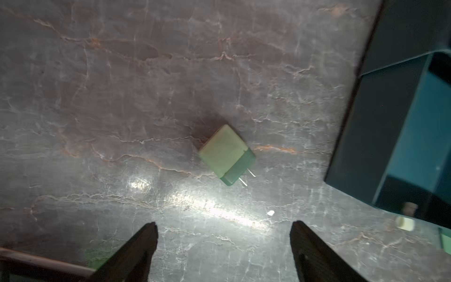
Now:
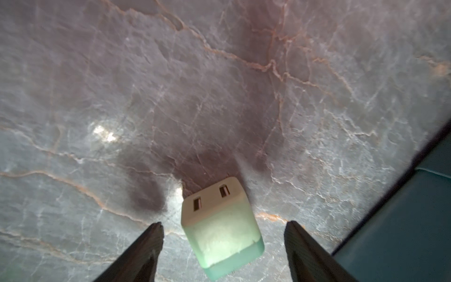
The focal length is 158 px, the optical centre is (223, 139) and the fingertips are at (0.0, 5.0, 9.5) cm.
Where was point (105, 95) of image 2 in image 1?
[145, 102]
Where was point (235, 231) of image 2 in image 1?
[230, 148]
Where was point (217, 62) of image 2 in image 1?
[194, 65]
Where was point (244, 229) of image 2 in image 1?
[234, 144]
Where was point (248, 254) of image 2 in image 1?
[244, 160]
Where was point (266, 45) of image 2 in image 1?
[216, 46]
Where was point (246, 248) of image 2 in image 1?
[241, 156]
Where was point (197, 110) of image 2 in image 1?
[193, 94]
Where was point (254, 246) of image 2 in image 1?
[245, 154]
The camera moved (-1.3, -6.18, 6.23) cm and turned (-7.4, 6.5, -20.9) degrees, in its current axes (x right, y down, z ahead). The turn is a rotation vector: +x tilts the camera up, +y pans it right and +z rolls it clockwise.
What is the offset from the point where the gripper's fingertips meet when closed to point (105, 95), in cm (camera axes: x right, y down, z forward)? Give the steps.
In image 1: (145, 102)
Lens distortion: small
Without the rotation = (145, 102) rotated by (7.4, -6.5, 20.9) degrees = (142, 45)
Disparity in y = 45 − 95 = -50 px
Pixels from centre = 45 − 139 = -94 px
Depth = (focal length × move down − pixels from centre × move ahead) / disparity = (158 × (-6.18) − (-94) × 6.23) / (-50) = (-976.44 − (-585.62)) / (-50) = -390.82 / (-50) = 7.8 cm
Right of the camera ≈ -5.8 cm
Down from the camera ≈ -2.0 cm
From the fingertips = (right, down, depth) − fingertips = (-5.8, -2.0, 7.8) − (0.0, 5.0, 9.5) = (-5.8, -7.0, -1.7) cm
Between the fingers? no
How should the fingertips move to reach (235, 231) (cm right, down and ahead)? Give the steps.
In image 1: (230, 148)
Lens distortion: small
Without the rotation = (230, 148) rotated by (7.4, -6.5, 20.9) degrees = (212, 127)
Disparity in y = 127 − 231 = -104 px
Pixels from centre = 127 − 139 = -12 px
Depth = (focal length × move down − pixels from centre × move ahead) / disparity = (158 × (-6.18) − (-12) × 6.23) / (-104) = (-976.44 − (-74.76)) / (-104) = -901.68 / (-104) = 8.7 cm
Right of the camera ≈ 0.7 cm
Down from the camera ≈ 4.7 cm
From the fingertips = (right, down, depth) − fingertips = (0.7, 4.7, 8.7) − (0.0, 5.0, 9.5) = (0.7, -0.3, -0.8) cm
Between the fingers? yes
